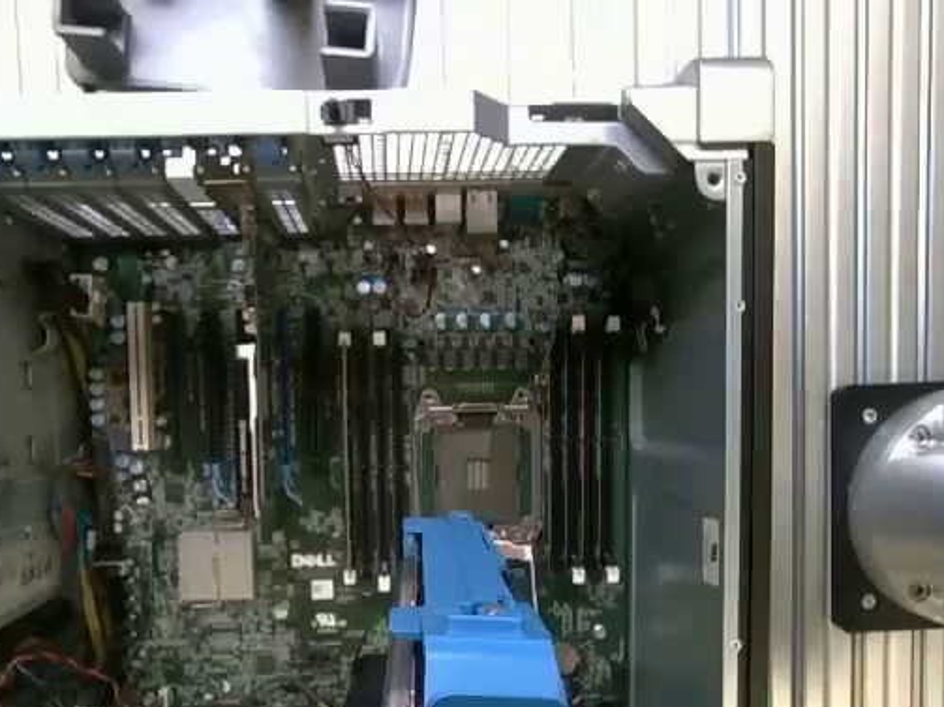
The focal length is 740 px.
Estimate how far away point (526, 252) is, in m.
0.438
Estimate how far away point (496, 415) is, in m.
0.446
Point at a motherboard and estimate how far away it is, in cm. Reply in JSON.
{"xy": [293, 398], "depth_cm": 44.1}
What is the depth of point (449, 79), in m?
0.448
